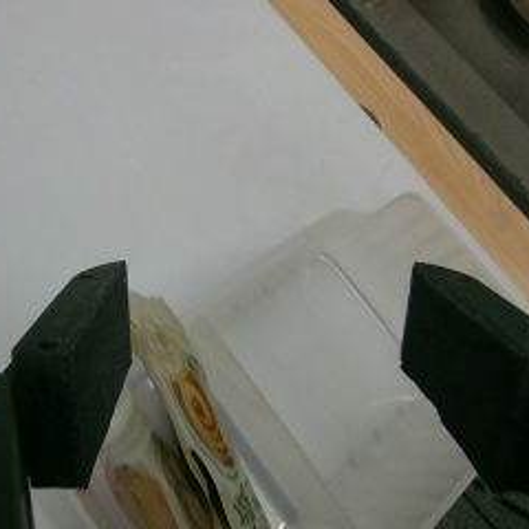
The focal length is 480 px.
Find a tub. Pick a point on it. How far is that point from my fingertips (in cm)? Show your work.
Where the fingertips would meet: at (264, 291), depth ~ 11.2 cm
Tub: at (344, 386), depth ~ 31.3 cm
Ahead = object depth - fingertip depth = 31.3 - 11.2 = 20.1 cm
Right of the fingertips ~ 6.9 cm
Down from the fingertips ~ 7.4 cm
Distance = sqrt(ahead**2 + right**2 + down**2) = sqrt(20.1**2 + 6.9**2 + 7.4**2) = 22.5 cm
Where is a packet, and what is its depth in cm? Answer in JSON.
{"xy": [186, 441], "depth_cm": 12.9}
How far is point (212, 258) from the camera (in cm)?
32.6
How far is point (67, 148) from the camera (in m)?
0.332
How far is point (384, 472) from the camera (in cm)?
29.2
